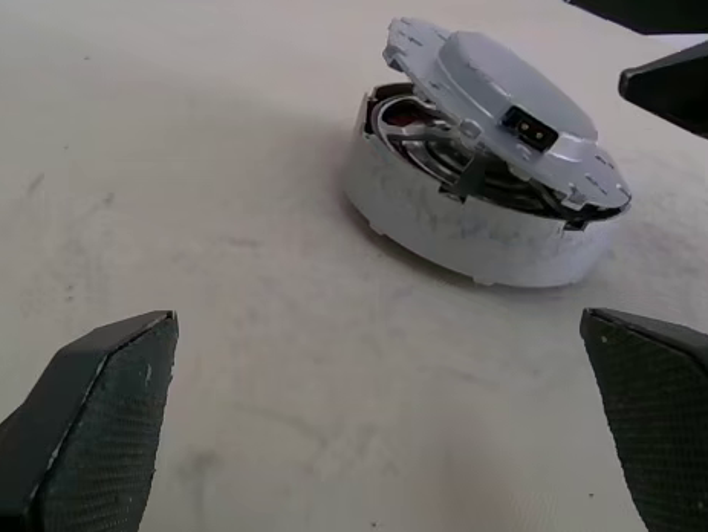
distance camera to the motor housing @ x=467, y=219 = 6.8 inches
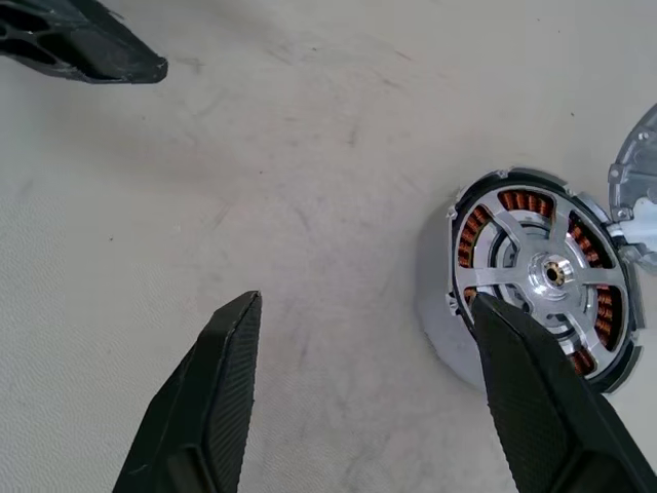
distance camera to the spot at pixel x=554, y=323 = 6.0 inches
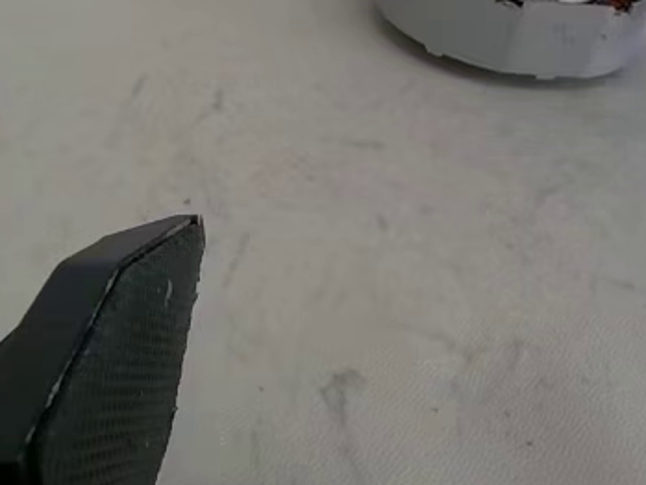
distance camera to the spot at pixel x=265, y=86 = 8.0 inches
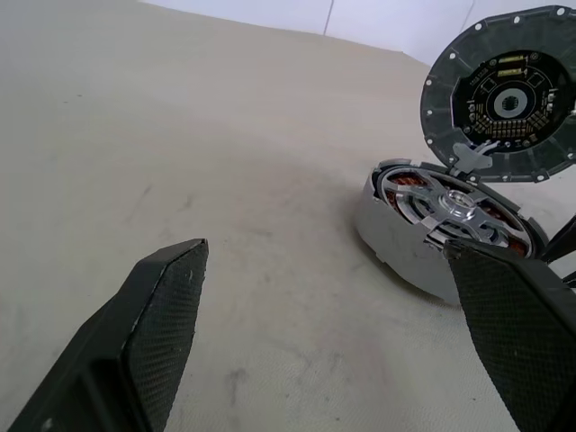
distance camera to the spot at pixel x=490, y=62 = 6.4 inches
